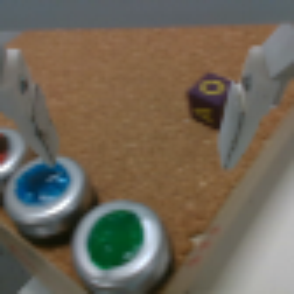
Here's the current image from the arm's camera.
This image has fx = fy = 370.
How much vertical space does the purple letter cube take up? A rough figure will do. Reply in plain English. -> The purple letter cube stands 4 centimetres high.
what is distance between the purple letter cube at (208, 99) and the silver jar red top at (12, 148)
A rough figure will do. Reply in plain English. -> The real-world distance between the purple letter cube at (208, 99) and the silver jar red top at (12, 148) is approximately 18 centimetres.
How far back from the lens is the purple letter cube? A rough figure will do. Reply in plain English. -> The photo places the purple letter cube at a depth of 34 centimetres.
